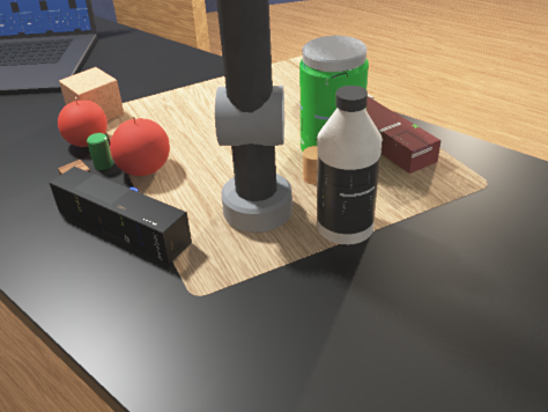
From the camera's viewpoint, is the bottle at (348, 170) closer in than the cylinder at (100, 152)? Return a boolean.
true
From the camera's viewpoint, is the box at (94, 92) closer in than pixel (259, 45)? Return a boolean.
false
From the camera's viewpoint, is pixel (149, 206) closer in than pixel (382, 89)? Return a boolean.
true
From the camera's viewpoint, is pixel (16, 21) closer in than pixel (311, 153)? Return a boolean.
false
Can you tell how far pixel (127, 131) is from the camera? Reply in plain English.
From the lens, pixel (127, 131) is about 700 mm away.
